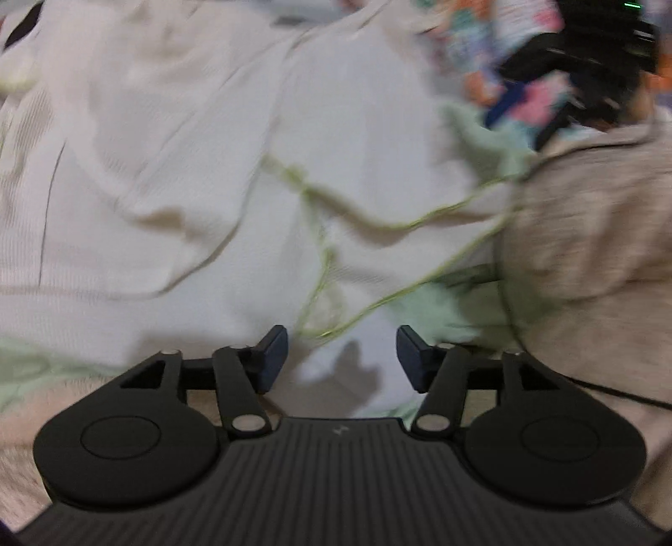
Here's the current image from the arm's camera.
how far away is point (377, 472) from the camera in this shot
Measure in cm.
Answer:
The camera is 4.8 cm from point (377, 472).
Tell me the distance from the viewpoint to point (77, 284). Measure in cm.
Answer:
I'd estimate 17.3 cm.
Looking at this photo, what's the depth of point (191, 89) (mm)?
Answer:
Roughly 254 mm from the viewpoint.
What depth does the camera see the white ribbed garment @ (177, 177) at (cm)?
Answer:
The white ribbed garment @ (177, 177) sits about 23.3 cm away.
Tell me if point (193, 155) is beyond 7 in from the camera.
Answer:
Yes.
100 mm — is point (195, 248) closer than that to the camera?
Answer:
No.
